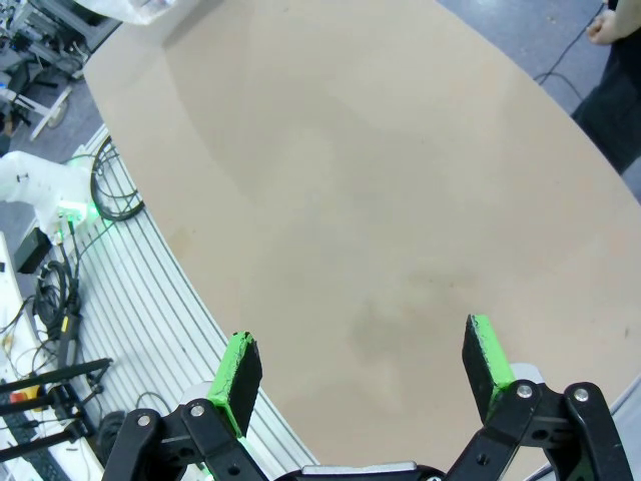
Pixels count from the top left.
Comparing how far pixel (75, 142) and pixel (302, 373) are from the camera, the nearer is pixel (302, 373).
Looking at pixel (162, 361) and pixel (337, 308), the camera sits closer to pixel (337, 308).
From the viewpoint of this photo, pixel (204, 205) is 53.3 centimetres away.
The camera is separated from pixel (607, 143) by 61.6 centimetres.
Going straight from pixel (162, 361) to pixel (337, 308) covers 43.9 centimetres.
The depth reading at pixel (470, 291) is 43.9 centimetres.
